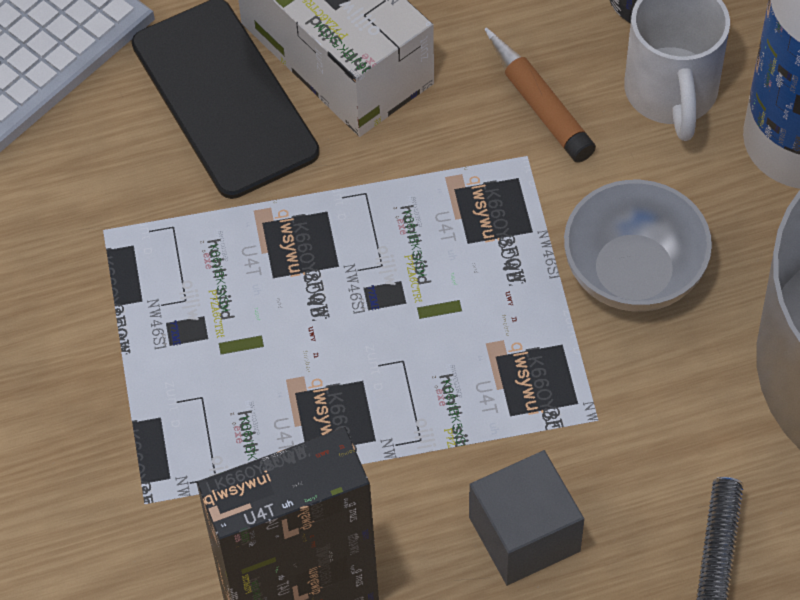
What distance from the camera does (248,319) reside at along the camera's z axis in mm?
1489

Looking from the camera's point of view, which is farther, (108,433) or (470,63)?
(470,63)

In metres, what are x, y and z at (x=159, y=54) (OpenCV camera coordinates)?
(-0.171, -0.175, 1.591)

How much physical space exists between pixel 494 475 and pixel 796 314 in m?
0.25

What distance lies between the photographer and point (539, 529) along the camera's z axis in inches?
53.23

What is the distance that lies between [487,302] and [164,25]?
0.32 m

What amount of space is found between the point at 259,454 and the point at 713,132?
1.297 feet

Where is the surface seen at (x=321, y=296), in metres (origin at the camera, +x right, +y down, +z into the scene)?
(-0.053, -0.002, 1.497)

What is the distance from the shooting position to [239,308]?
1.49 m

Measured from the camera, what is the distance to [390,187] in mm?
1540

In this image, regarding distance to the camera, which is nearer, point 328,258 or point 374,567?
point 374,567

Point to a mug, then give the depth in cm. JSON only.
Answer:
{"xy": [676, 77], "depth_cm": 151.3}

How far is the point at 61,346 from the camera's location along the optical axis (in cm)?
148.2

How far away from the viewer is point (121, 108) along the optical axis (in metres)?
1.58

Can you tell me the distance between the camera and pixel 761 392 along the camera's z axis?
1.45 m

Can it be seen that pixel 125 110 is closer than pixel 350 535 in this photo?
No

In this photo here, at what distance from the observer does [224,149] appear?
1.55m

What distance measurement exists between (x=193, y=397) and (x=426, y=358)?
0.509 feet
